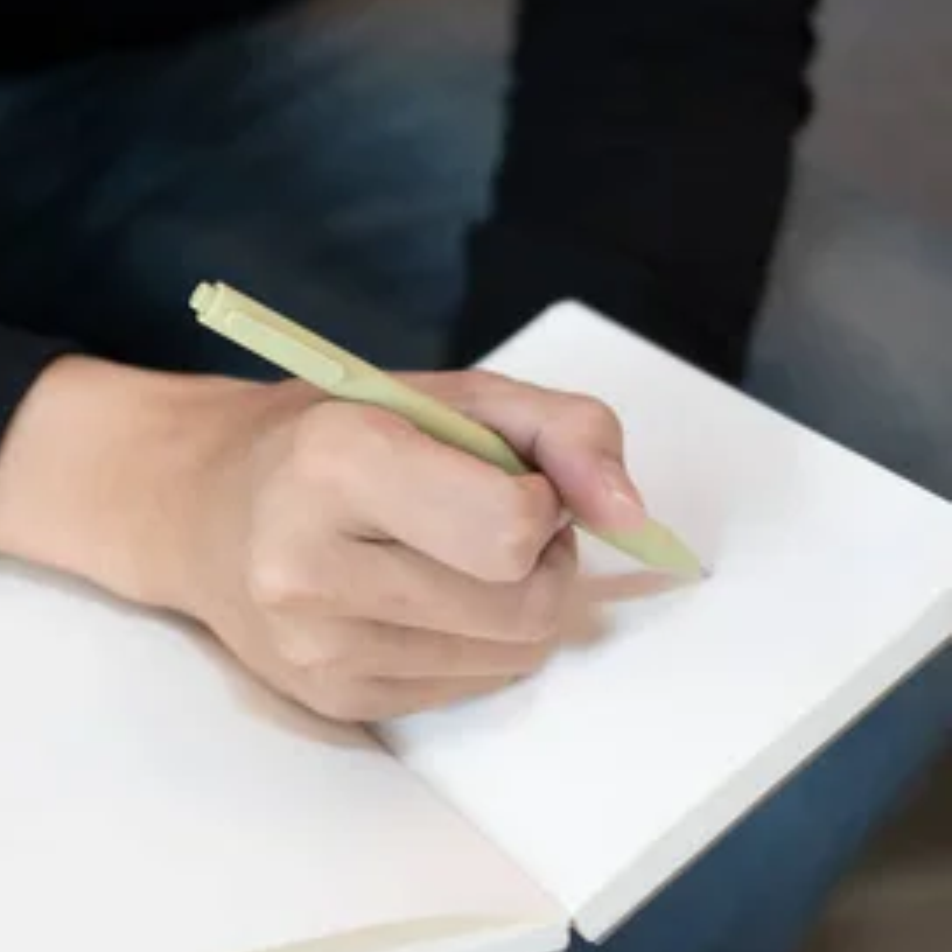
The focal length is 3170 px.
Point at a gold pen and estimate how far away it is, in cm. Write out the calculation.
Location: (404, 404)
Endpoints: (194, 292), (705, 572)
Span in the image = sqrt((705 - 194)**2 + (572 - 292)**2) = 583 px
Physical span ~ 13.4 cm
Distance = focal length * physical span / span in the image = 3170 * 13.4 / 583 = 72.9 cm
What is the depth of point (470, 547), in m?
0.740
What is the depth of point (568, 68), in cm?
107.5
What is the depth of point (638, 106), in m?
1.054
